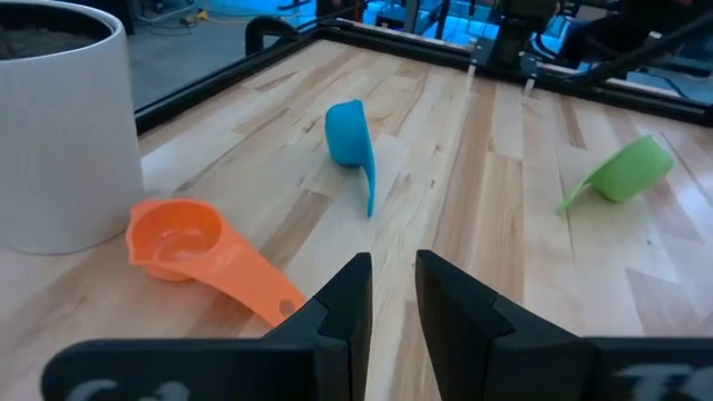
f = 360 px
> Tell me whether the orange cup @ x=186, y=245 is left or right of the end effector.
left
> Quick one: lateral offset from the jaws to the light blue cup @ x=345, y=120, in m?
left by 0.025
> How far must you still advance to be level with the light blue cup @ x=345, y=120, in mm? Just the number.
259
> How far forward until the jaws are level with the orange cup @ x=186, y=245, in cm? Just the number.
14.1
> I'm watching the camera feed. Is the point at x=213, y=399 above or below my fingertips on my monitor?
below
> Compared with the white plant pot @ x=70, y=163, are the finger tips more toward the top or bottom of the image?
bottom
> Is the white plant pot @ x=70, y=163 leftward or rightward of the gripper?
left
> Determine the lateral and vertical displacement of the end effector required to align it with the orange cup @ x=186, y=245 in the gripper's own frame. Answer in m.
left by 0.138; down by 0.064
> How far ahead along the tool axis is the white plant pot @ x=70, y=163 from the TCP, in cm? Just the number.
12.1
